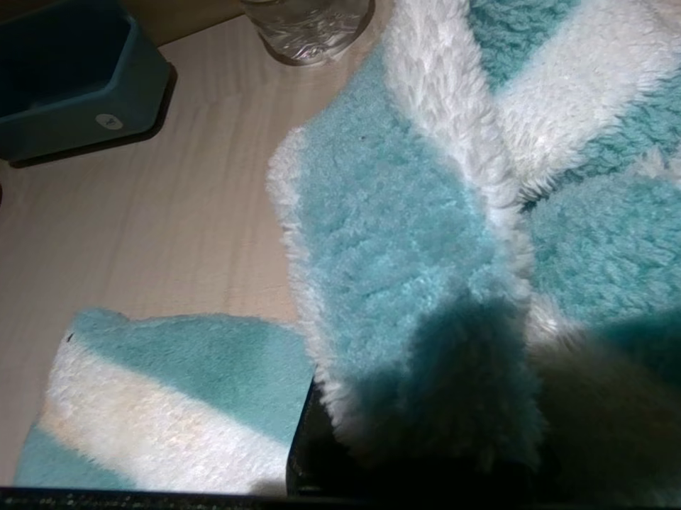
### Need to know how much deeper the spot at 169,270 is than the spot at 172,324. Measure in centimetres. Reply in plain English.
Taking the spot at 172,324 as the reference, the spot at 169,270 is farther away by 3.6 cm.

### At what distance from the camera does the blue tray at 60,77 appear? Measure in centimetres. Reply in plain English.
The depth of the blue tray at 60,77 is 28.1 cm.

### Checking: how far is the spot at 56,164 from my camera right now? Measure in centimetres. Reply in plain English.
The distance between the lens and the spot at 56,164 is 27.9 cm.

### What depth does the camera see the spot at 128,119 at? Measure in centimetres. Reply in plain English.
The distance between the lens and the spot at 128,119 is 24.4 cm.

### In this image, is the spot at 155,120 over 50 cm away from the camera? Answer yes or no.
No.

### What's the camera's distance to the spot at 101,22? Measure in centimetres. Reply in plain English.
The distance between the lens and the spot at 101,22 is 24.7 cm.

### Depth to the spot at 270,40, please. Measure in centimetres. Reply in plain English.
The picture puts the spot at 270,40 at a depth of 23.6 cm.

